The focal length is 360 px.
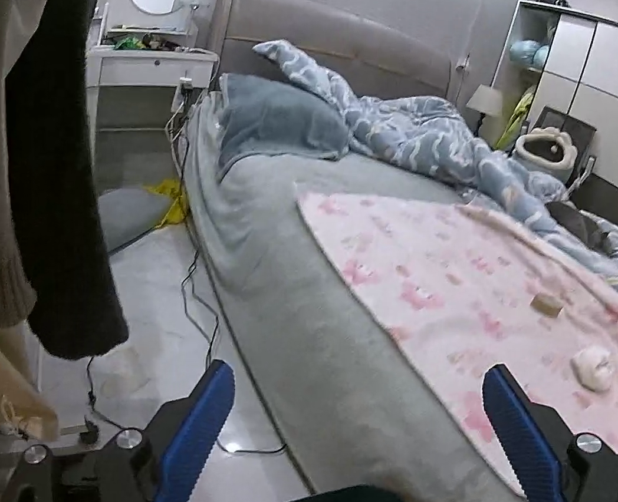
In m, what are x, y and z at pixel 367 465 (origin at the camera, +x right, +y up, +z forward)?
(0.065, -0.264, 0.385)

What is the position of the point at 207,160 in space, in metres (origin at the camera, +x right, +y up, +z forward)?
(-0.326, 0.286, 1.096)

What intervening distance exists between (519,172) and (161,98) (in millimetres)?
1504

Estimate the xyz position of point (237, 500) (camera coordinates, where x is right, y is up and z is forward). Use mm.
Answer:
(-151, -466, 560)

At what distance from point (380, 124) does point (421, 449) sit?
1.135 meters

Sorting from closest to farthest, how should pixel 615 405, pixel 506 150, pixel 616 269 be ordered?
pixel 615 405 < pixel 616 269 < pixel 506 150

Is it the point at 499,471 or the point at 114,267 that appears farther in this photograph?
the point at 114,267

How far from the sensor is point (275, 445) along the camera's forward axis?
68.4 centimetres

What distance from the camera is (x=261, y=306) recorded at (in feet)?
2.248

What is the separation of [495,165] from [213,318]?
0.903 meters

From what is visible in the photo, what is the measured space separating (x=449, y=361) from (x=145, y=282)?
96.9 cm

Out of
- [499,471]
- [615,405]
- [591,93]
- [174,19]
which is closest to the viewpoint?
[499,471]

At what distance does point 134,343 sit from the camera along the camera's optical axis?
2.766 ft

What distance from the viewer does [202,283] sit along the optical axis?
1.116 meters

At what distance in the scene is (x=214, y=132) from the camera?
3.668 ft

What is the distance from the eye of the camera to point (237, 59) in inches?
56.26

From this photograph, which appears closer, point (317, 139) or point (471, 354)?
point (471, 354)

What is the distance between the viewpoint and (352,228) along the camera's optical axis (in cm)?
63.3

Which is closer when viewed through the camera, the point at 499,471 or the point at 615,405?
the point at 499,471

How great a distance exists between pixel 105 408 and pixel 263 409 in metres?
0.368

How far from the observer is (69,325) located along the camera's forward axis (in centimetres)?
42.9

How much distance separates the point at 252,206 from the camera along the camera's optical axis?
0.794 meters

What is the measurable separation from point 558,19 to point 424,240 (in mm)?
2666
